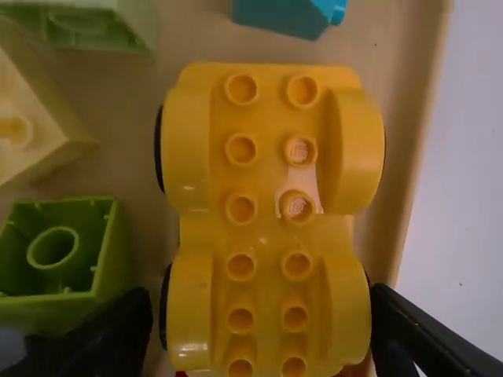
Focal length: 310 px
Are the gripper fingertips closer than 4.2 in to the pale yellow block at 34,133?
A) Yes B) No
A
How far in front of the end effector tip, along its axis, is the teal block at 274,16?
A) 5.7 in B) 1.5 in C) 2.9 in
B
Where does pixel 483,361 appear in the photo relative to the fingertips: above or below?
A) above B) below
B
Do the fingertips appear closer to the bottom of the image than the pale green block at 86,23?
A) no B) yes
B
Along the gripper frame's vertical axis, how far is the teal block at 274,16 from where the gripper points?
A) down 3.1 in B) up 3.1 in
B
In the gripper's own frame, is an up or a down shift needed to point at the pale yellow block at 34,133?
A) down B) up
B
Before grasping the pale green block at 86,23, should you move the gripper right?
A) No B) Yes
A
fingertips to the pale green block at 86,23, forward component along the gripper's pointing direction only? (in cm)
2.2 cm
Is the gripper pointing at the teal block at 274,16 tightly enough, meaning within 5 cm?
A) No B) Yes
A
